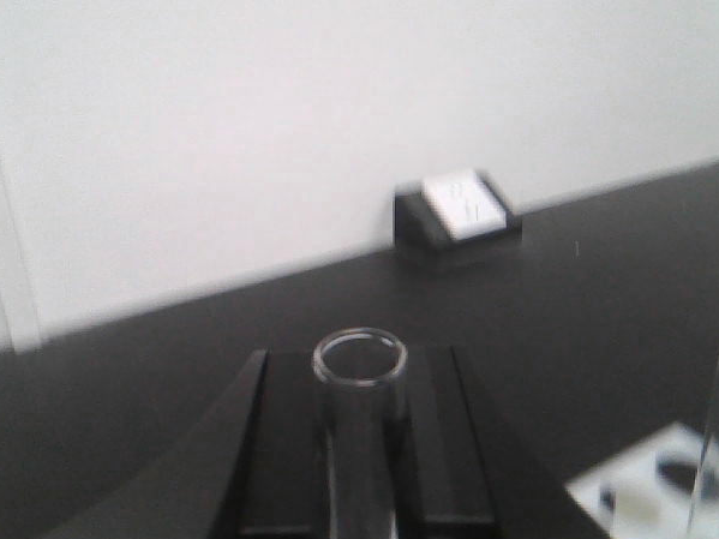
**How far is pixel <634, 15> away from pixel <430, 171> (inches)? Round it.**
16

**How far is pixel <163, 51> away from pixel <507, 275> (inches)? Round it.**
17

**How far is pixel <551, 316> away from pixel <322, 503> (inches)? Round it.**
21

**Say the depth of pixel <163, 51>. Report lengths in inches. Round it.**
22

**Find the distance between pixel <551, 316> and the camera. Report lengths in inches. Round it.**
23

**I need to know: is pixel <634, 15> nearer the camera than pixel <507, 275> is?**
no

**Which is nearer in depth, pixel <322, 503> or pixel <430, 171>?**
pixel <322, 503>

